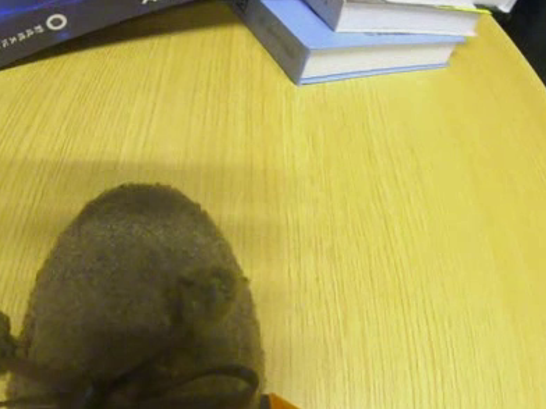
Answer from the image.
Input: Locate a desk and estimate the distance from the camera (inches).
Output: (435, 259), 9 inches
